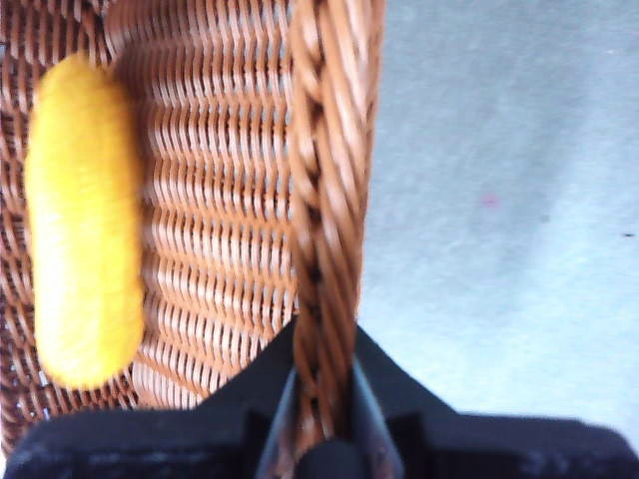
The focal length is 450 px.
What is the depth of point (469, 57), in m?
0.308
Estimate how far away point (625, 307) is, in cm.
31.0
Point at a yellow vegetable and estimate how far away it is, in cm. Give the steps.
Position in the image: (83, 162)
Edge pixels: (80, 55), (86, 387)
Span in the image = √((86 − 80)² + (387 − 55)²) = 332 px
Real span ≈ 15.0 cm
Distance = focal length × real span ÷ span in the image = 450 × 15.0 ÷ 332 = 20.3 cm
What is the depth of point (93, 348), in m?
0.202
